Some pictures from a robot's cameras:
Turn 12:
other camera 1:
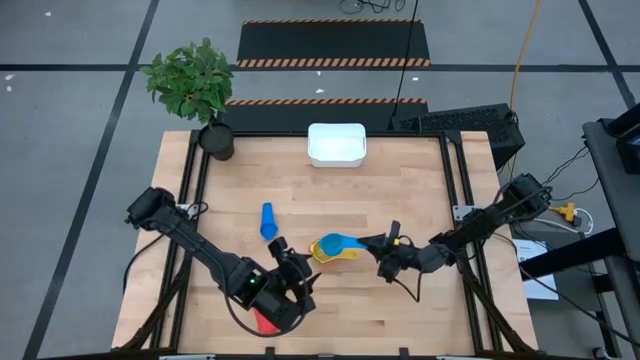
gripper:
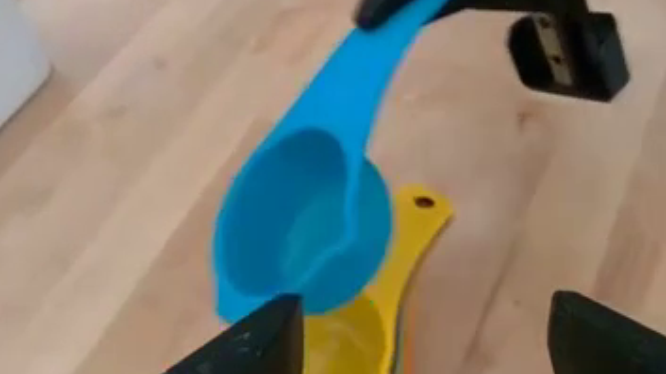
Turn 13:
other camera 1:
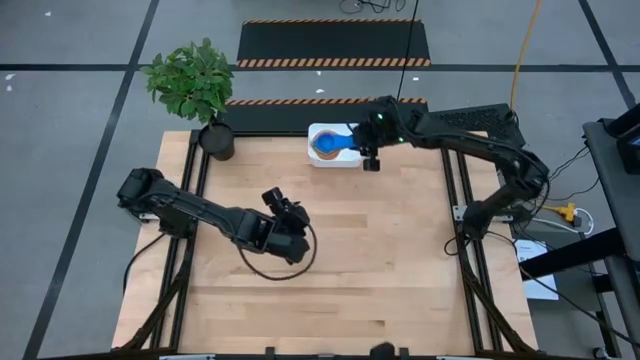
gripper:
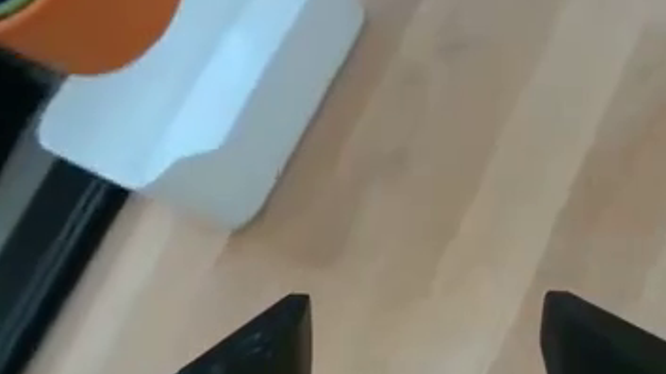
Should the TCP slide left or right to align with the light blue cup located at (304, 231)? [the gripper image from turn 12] left
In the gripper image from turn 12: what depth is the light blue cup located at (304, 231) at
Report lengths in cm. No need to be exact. 22
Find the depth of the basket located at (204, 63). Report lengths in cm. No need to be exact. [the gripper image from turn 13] 47
